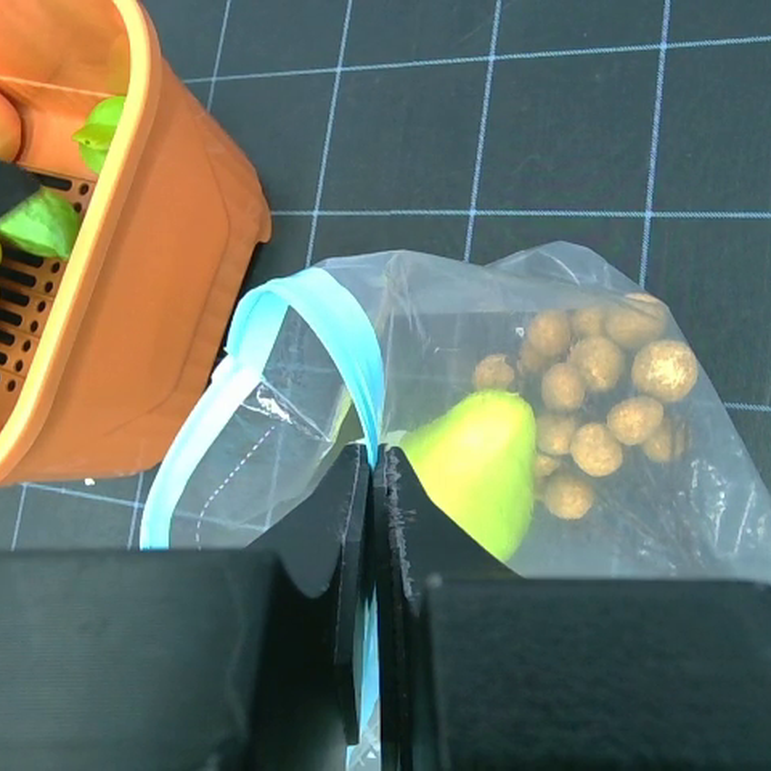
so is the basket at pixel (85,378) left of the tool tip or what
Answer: yes
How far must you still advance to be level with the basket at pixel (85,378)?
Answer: about 0.112 m
